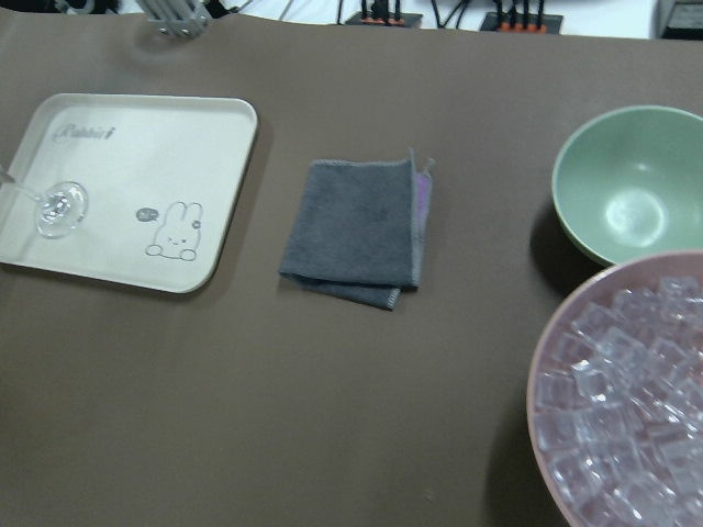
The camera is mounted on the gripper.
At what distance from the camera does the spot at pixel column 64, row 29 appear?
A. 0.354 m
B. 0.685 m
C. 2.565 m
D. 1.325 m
B
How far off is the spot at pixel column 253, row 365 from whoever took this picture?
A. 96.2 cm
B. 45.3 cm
B
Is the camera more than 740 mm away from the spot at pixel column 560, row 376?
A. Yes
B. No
B
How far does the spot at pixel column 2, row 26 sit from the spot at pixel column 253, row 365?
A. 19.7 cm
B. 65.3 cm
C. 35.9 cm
B
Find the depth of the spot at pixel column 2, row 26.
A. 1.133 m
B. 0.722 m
B
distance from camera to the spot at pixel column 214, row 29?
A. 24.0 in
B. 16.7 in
A
